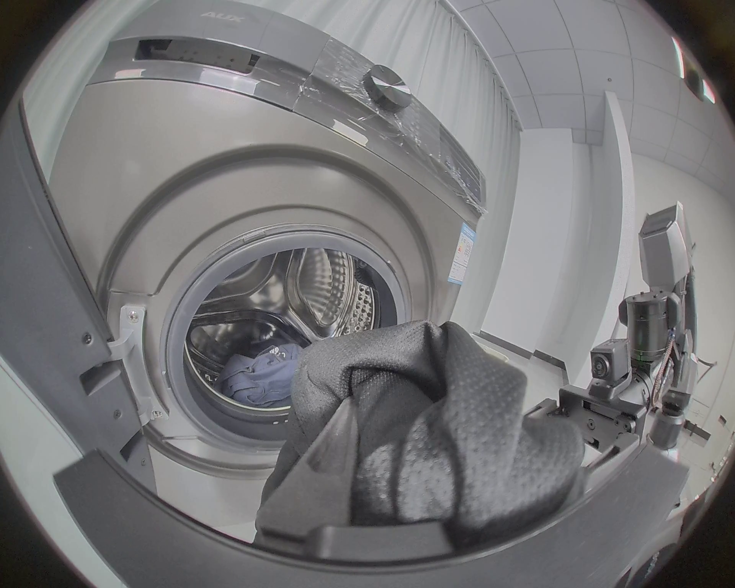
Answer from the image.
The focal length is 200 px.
Q: What's nearer the camera in this picture, the surface at [510, 269] or the surface at [299, 270]?
A: The surface at [299, 270].
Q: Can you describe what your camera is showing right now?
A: A dark grey textured cloth is held in front of an open front-loading washing machine, with robotic equipment off to the right and pale curtains and walls behind.
Q: Can you tell if the surface at [356, 351] is more than 6 centimetres away from the camera?
A: Yes.
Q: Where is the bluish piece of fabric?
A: It is inside the drum of the washing machine.
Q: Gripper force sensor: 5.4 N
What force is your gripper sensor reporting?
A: My gripper force sensor reads 5.4 N.
